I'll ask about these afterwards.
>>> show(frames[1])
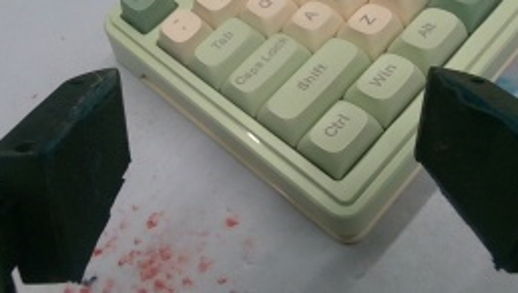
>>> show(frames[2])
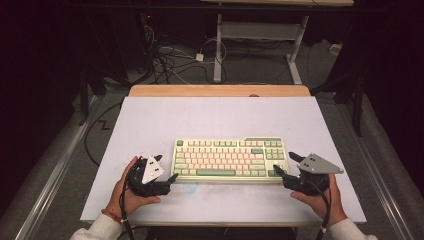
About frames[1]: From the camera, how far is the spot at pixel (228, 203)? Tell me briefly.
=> Roughly 16.6 centimetres from the viewpoint.
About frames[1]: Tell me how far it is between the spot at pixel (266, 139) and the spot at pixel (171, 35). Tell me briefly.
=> About 5.8 centimetres, straight-line.
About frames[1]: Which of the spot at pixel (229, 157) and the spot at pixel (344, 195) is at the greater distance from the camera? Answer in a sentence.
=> That would be the spot at pixel (229, 157).
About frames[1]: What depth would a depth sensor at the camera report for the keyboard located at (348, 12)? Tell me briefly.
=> 16.0 centimetres from the camera.
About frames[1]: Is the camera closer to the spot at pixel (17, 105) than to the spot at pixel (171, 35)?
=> no
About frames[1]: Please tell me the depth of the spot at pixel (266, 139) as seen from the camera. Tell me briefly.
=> 14.7 centimetres or so.
